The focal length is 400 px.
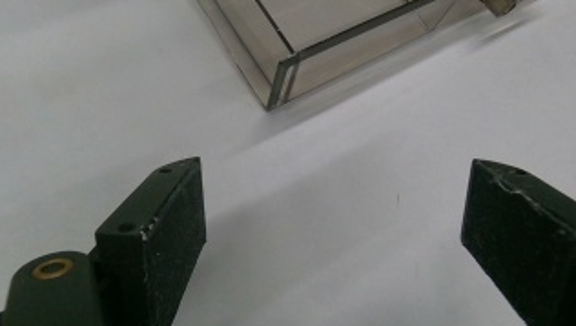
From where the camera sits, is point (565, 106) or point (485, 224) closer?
point (485, 224)

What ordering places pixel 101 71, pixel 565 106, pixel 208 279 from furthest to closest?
pixel 565 106 > pixel 101 71 > pixel 208 279

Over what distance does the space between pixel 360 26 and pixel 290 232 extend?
6.8 centimetres

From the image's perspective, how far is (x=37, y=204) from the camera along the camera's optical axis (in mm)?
121

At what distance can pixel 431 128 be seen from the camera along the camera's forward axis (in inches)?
5.82

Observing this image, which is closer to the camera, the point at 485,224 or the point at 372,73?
the point at 485,224

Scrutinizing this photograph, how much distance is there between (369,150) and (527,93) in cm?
7.6

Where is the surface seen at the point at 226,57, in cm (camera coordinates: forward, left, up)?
(14.8, 2.2, 3.9)

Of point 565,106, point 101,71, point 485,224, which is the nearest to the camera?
point 485,224

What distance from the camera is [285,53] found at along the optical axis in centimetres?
12.1

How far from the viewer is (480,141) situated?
149mm

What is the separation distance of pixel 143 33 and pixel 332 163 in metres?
0.08

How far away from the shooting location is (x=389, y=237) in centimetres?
13.0

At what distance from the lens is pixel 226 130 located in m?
0.14

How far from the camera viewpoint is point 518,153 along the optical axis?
149mm

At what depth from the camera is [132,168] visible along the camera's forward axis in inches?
5.06

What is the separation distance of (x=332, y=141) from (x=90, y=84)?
0.09 meters

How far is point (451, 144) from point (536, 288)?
0.267 feet

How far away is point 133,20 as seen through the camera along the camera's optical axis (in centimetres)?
14.9

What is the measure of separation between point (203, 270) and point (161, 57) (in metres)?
0.08

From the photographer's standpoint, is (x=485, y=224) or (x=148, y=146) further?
(x=148, y=146)

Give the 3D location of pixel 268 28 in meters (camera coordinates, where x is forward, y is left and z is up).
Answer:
(0.124, 0.006, 0.042)

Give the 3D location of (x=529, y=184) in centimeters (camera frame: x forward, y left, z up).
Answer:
(8.0, -5.0, -0.5)
